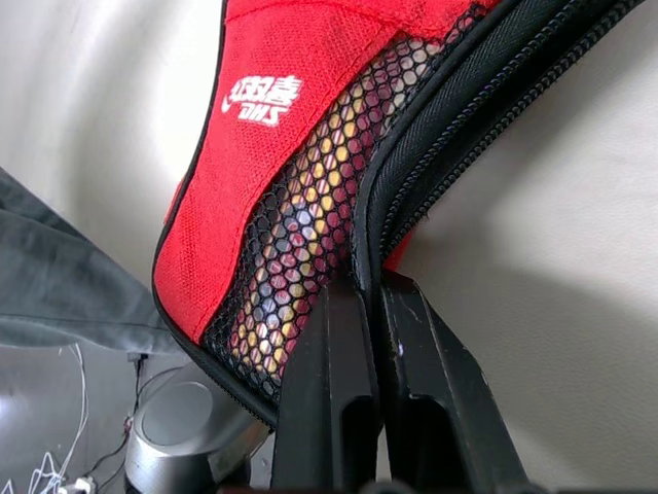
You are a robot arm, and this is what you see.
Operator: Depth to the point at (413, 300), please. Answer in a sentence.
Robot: Judging by eye, the point at (413, 300) is 7.6 cm from the camera.
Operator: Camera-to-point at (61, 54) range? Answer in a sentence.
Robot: The point at (61, 54) has a depth from the camera of 31.8 cm.
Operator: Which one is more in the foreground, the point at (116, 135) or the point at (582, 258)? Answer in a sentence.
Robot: Of the point at (116, 135) and the point at (582, 258), the camera is closer to the point at (582, 258).
